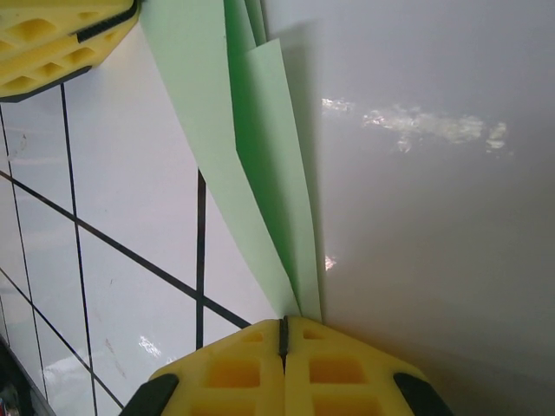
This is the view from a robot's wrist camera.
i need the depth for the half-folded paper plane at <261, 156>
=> 8.8cm
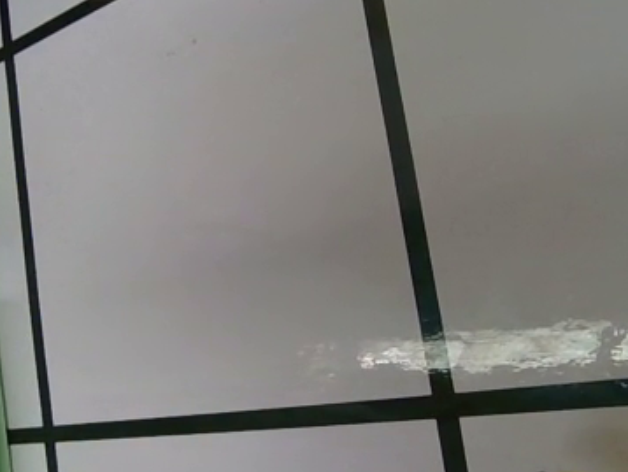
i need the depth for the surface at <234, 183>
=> 14.1cm
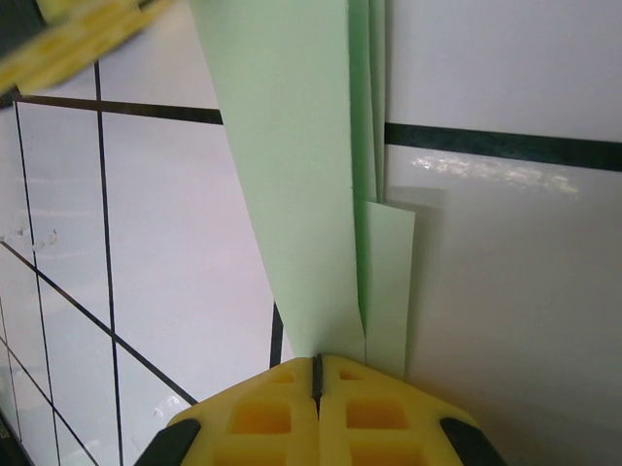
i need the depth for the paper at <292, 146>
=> 8.6cm
